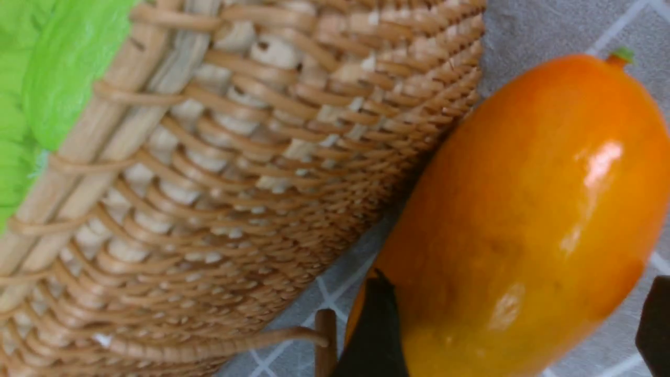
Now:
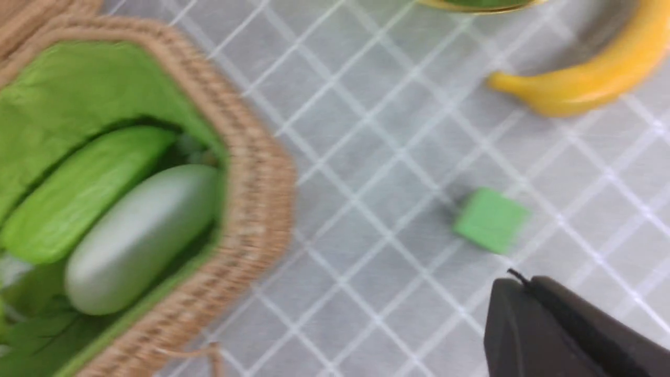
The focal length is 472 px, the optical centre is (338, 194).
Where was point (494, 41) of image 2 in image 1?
out of view
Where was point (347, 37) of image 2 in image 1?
out of view
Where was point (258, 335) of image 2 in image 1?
hidden
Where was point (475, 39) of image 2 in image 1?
out of view
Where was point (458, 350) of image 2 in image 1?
out of view
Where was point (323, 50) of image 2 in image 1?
out of view
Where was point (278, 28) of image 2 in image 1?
out of view
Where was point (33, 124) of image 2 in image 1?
out of view
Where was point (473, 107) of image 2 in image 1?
out of view
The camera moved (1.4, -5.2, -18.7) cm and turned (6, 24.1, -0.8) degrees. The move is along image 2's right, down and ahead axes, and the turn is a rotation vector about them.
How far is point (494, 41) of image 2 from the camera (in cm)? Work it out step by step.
In image 1: out of view, so can't triangulate
Depth ≈ 36.1 cm
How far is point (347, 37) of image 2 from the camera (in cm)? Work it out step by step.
In image 1: out of view, so can't triangulate
Depth ≈ 36.5 cm
